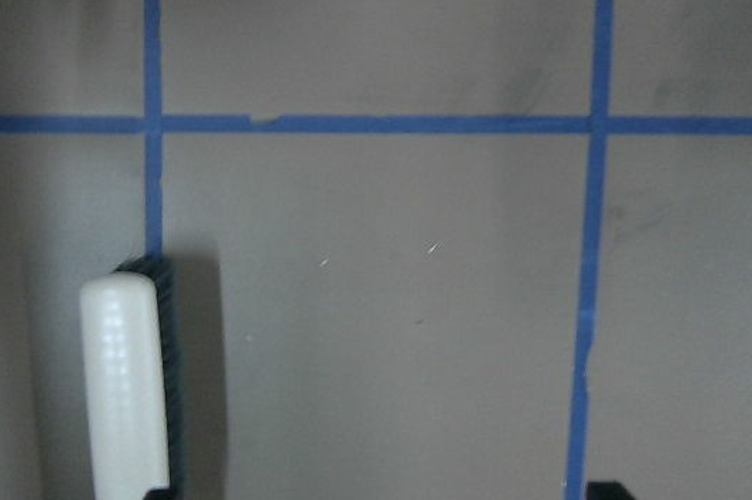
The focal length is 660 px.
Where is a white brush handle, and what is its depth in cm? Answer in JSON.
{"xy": [119, 305], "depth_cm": 32.3}
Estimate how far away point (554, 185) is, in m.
0.363
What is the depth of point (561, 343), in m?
0.372
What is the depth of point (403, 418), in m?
0.381
